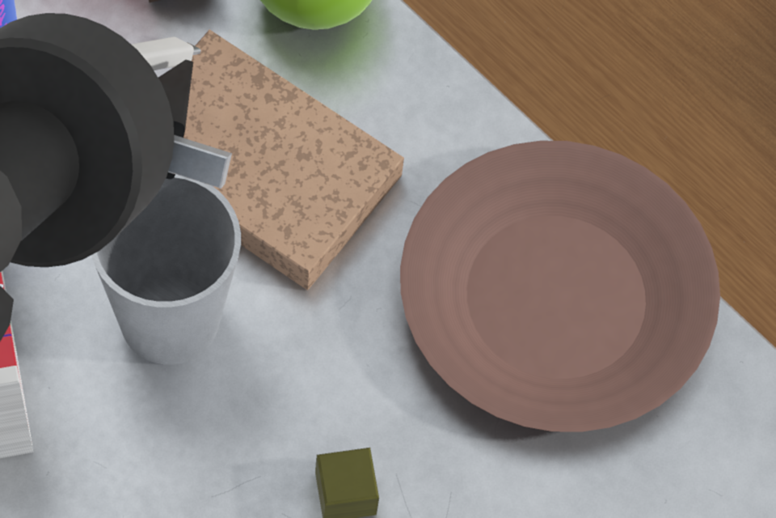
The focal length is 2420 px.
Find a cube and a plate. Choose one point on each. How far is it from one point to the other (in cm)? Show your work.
Cube: pixel (347, 484), depth: about 123.8 cm
Plate: pixel (559, 286), depth: about 132.1 cm
Offset across the image: about 15.2 cm
Depth offset = 132.1 - 123.8 = 8.3 cm
Straight-line distance = sqrt(offset across the image^2 + depth offset^2) = sqrt(15.2^2 + 8.3^2) = 17.3 cm
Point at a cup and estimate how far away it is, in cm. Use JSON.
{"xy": [172, 269], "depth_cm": 130.3}
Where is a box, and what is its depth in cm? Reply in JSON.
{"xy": [285, 160], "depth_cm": 132.3}
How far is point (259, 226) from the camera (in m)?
1.304
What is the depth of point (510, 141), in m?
1.363
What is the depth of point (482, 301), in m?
1.314
